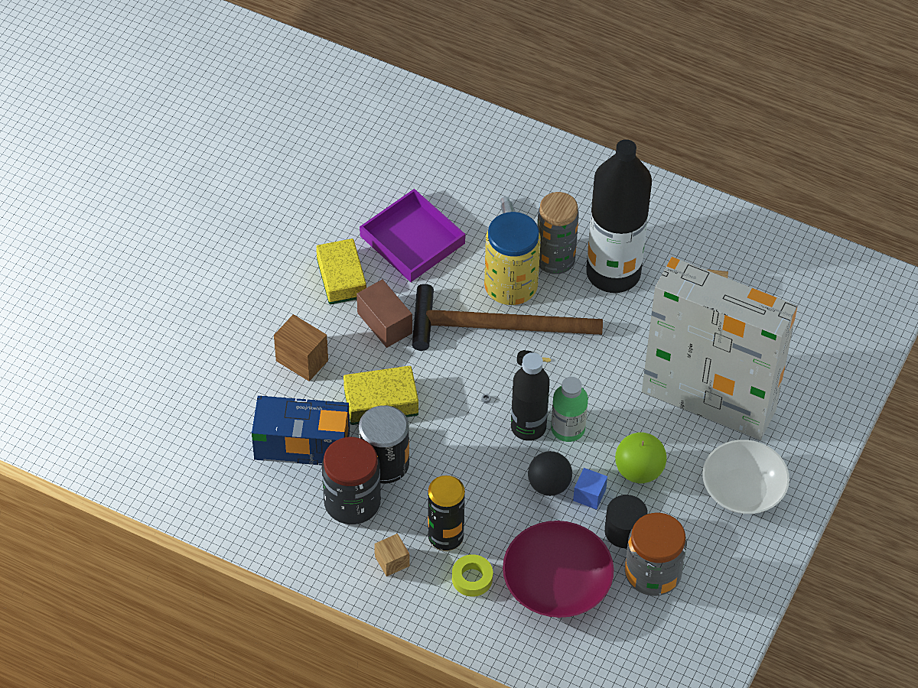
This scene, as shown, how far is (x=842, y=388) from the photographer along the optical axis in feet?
12.888

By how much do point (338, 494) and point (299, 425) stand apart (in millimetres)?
141

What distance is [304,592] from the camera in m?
3.713

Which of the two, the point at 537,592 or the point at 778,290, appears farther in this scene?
the point at 778,290

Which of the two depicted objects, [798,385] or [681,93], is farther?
[681,93]

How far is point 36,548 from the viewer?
3.844 meters

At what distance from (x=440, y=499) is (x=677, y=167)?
1.721m

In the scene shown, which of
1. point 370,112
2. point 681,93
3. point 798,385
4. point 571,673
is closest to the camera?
point 571,673

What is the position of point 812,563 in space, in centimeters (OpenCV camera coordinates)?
(65.0, 40.3, 467.2)

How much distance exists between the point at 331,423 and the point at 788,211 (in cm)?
164.1

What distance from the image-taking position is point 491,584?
3723 mm

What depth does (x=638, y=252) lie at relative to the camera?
156.03 inches

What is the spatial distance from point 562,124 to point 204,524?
175.3 cm

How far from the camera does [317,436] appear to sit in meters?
3.779

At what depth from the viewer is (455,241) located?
4.053 metres

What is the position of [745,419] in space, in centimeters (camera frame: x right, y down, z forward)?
(43.3, 11.4, 384.7)

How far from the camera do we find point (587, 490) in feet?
12.381
